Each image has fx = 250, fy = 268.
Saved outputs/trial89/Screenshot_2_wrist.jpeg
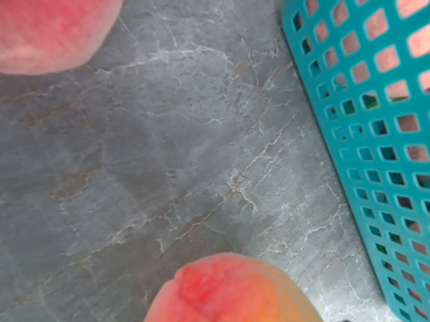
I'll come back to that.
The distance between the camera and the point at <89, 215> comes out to 11 centimetres.
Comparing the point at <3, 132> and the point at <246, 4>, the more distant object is the point at <246, 4>.
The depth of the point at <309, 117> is 14 centimetres.
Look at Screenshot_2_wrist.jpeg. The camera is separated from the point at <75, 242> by 10 centimetres.
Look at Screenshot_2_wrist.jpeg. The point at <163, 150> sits 12 centimetres from the camera.
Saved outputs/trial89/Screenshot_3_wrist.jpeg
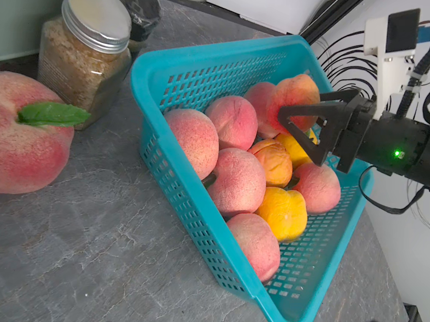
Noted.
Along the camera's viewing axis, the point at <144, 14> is 23 centimetres out.
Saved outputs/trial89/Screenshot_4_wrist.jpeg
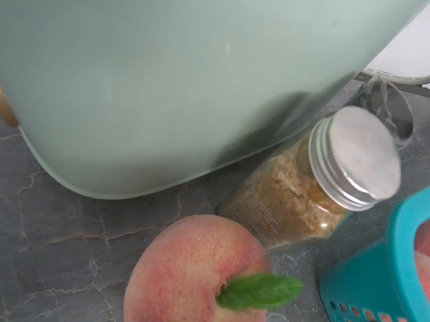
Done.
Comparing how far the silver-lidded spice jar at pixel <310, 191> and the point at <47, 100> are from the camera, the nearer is the point at <47, 100>.
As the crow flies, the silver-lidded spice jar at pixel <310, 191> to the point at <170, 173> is 8 centimetres.
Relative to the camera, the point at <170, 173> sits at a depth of 16 centimetres.
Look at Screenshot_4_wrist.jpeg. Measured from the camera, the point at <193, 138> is 13 centimetres away.
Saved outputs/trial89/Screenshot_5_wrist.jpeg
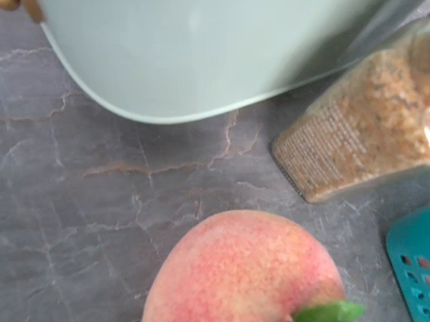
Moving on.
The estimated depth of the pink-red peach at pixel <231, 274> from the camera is 7 centimetres.
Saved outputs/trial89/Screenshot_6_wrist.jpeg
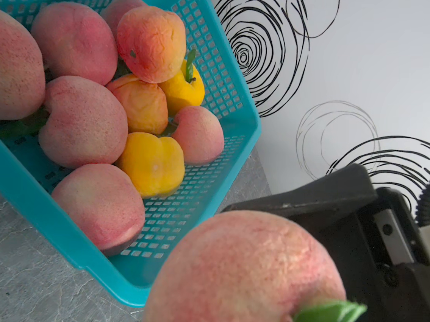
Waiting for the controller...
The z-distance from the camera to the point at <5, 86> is 20 centimetres.
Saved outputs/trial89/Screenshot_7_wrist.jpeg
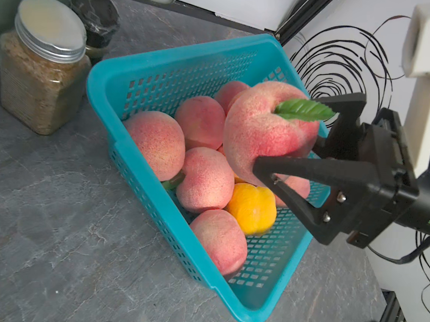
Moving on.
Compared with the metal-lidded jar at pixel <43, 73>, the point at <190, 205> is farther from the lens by 9 centimetres.
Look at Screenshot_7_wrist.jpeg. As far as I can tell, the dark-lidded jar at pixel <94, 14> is 24 centimetres from the camera.
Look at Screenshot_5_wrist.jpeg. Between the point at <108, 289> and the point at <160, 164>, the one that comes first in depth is the point at <108, 289>.
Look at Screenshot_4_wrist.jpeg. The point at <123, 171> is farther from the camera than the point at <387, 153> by 3 centimetres.
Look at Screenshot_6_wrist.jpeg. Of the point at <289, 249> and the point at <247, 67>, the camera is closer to the point at <289, 249>.
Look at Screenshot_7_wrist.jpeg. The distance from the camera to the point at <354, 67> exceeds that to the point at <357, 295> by 12 centimetres.
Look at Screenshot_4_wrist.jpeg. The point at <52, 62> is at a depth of 8 centimetres.
